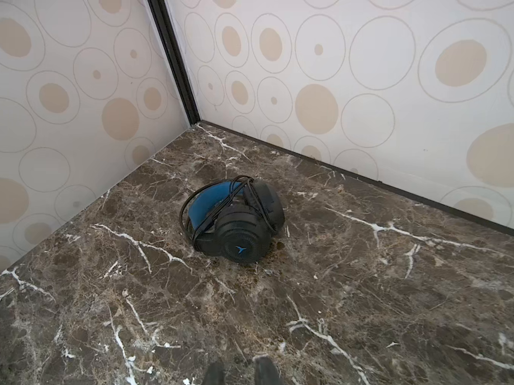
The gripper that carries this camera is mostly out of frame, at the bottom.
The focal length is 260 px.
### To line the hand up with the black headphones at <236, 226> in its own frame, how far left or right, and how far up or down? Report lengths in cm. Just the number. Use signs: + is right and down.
-0.3, 9.8

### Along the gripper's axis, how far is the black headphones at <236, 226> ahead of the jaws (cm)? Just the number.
30.3

